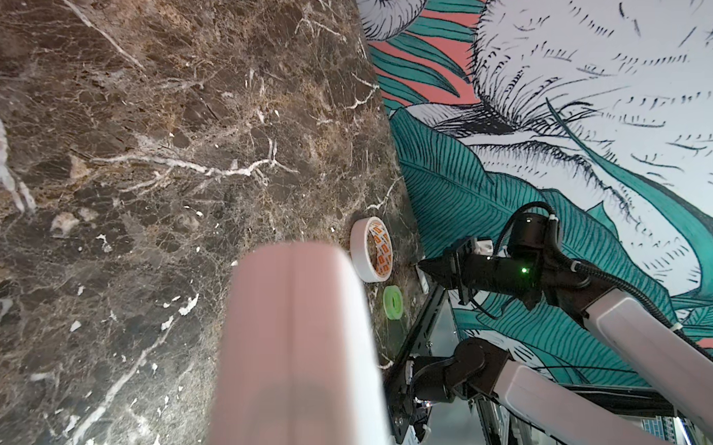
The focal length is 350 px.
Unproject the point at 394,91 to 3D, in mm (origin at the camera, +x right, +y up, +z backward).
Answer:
(77, 266, -773)

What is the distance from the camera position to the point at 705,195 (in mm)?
630

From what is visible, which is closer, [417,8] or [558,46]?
[558,46]

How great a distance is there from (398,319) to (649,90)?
0.53m

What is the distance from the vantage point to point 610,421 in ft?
1.40

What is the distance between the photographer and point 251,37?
384 millimetres

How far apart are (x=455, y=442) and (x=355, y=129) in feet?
2.01

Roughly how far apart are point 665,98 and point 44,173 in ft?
2.65

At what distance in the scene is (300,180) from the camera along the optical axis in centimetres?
42.1

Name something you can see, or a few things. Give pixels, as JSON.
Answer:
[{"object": "remote control", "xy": [302, 381]}]

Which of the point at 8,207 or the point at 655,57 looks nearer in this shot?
the point at 8,207

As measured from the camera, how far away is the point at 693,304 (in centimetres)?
68.1

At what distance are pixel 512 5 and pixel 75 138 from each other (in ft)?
2.33

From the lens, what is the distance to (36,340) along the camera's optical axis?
17.5 cm

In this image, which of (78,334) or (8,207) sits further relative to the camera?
(78,334)

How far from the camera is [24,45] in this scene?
19.1 centimetres

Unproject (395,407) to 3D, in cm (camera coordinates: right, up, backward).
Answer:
(5.4, -25.5, -52.3)

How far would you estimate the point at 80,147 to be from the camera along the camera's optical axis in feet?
0.69
